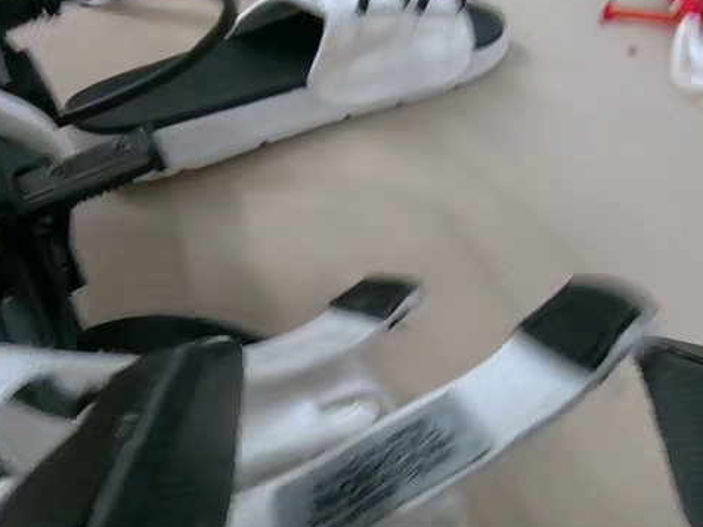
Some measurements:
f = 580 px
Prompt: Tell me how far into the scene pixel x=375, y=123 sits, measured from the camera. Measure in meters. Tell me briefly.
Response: It's roughly 0.320 m from the lens.

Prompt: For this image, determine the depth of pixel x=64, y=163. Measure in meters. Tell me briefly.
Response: The depth is 0.187 m.

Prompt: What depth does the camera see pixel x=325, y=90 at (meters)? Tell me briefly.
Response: Estimated at 0.299 m.

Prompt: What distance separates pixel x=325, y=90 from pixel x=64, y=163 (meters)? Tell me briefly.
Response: My estimate is 0.147 m.

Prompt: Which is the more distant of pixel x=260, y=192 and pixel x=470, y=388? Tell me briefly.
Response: Pixel x=260, y=192, by depth.

